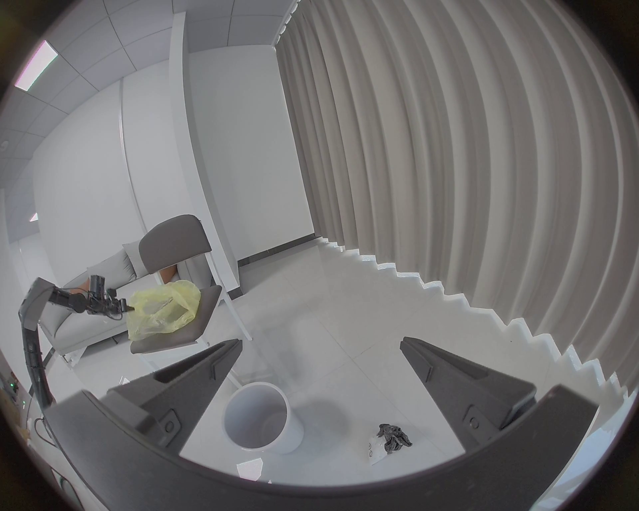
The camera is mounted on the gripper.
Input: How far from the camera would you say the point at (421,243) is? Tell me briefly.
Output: Maybe 103.1 cm.
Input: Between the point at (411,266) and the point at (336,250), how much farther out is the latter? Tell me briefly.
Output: Around 80.4 cm, I think.
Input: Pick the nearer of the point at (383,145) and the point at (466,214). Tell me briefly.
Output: The point at (466,214) is nearer.
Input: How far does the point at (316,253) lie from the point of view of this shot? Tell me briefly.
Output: Maybe 202.4 cm.
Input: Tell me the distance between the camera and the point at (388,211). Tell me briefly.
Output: Depth: 123.1 cm.
